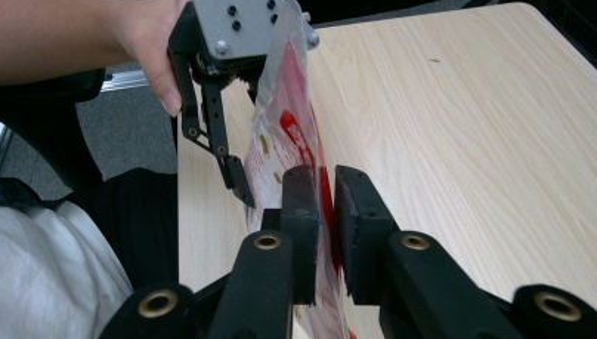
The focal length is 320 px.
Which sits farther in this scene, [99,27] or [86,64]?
[86,64]

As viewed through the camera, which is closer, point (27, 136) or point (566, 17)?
point (27, 136)

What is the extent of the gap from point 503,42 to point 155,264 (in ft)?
1.954

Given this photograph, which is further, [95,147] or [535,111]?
[95,147]

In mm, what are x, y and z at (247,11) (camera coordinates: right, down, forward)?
(-27, -84, 170)

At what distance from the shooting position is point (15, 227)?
30.2 centimetres

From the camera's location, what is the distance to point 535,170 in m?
0.378

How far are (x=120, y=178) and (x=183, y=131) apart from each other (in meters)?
0.330

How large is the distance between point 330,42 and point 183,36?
1.117ft

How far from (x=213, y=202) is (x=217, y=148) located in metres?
0.156

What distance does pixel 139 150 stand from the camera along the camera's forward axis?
44.54 inches

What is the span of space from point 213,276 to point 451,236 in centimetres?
25.0

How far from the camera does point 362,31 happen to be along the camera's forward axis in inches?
20.13

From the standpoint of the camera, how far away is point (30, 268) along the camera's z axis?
275mm

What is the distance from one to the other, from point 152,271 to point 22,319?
0.152 m

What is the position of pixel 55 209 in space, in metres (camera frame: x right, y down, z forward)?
(-0.317, 0.052, 0.410)

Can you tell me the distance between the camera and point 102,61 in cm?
28.7

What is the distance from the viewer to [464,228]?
1.125ft

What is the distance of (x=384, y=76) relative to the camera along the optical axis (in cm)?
45.9

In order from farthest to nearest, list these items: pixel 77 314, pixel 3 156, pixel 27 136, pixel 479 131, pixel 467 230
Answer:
pixel 3 156 > pixel 27 136 > pixel 479 131 > pixel 467 230 > pixel 77 314

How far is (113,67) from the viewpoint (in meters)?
1.317

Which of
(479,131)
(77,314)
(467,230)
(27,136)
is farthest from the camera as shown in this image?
(27,136)

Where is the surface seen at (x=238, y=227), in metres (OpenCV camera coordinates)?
(-0.065, 0.062, 0.345)
